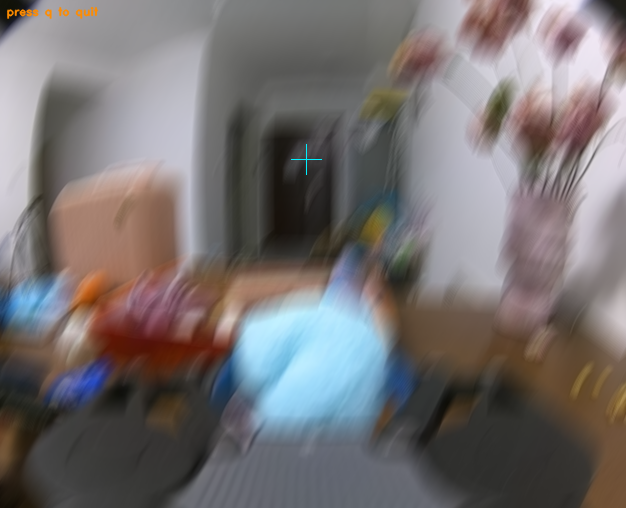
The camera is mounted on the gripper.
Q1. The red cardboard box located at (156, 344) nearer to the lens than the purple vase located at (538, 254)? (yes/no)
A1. Yes.

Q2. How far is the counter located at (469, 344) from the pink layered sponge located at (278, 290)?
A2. Roughly 275 millimetres.

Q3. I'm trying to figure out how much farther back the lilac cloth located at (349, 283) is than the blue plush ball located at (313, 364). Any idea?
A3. Close to 196 millimetres.

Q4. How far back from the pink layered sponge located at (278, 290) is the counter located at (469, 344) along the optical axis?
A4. It's 70 millimetres farther away.

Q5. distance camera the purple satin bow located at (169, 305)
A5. I'd say 336 millimetres.

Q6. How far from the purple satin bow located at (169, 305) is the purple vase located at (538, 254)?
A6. I get 542 millimetres.

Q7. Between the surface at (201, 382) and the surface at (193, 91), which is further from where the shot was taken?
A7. The more distant is the surface at (193, 91).

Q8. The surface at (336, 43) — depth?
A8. It's 2367 millimetres away.

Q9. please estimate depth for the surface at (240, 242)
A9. 3846 millimetres from the camera.

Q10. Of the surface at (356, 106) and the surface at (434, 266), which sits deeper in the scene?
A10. Farther: the surface at (356, 106)

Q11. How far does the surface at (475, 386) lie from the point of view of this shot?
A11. I'd say 81 millimetres.

